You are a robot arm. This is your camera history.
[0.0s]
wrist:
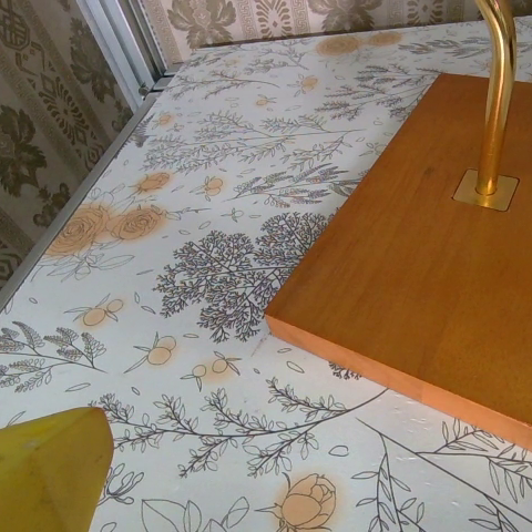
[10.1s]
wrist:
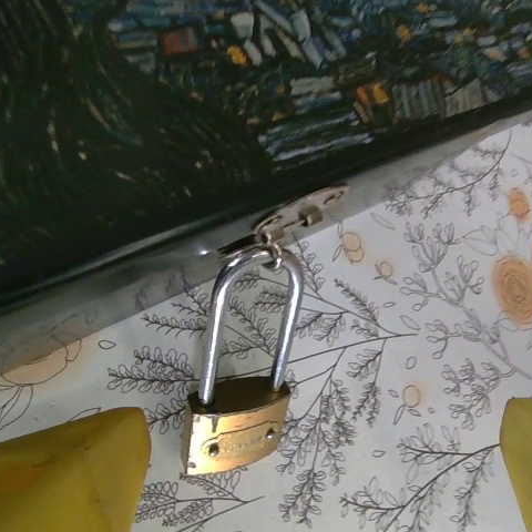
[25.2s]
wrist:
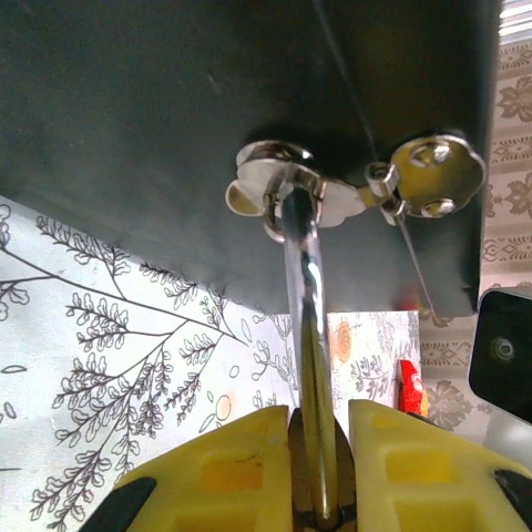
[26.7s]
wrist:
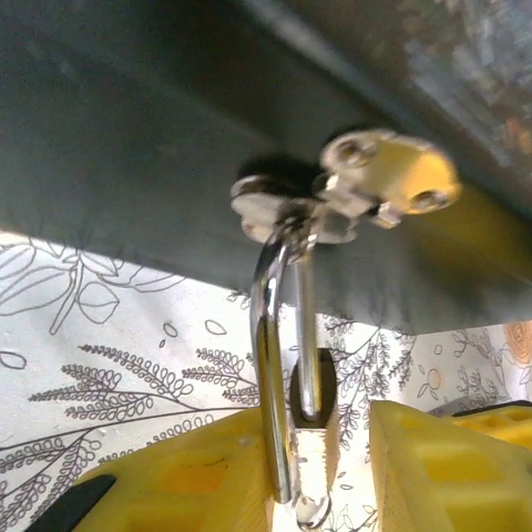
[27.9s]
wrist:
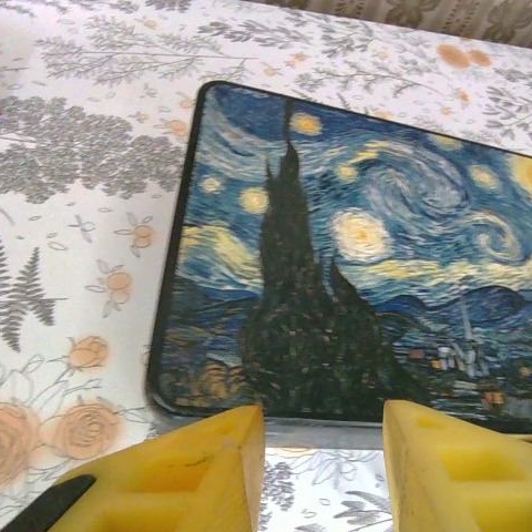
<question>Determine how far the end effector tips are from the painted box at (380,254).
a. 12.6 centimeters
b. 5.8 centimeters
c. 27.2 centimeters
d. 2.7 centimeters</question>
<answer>a.</answer>
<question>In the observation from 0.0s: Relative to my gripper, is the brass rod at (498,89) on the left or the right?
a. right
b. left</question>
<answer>a.</answer>
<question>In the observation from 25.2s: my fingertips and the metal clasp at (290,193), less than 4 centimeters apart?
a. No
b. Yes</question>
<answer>a.</answer>
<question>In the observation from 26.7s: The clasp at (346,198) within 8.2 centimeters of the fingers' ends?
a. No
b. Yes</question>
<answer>b.</answer>
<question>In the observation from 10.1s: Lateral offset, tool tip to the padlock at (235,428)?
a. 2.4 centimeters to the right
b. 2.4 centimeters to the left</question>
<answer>b.</answer>
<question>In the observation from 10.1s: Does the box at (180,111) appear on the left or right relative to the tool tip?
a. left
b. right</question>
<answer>a.</answer>
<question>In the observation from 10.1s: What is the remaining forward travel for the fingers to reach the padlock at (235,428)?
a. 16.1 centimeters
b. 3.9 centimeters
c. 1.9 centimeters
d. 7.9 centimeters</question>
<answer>c.</answer>
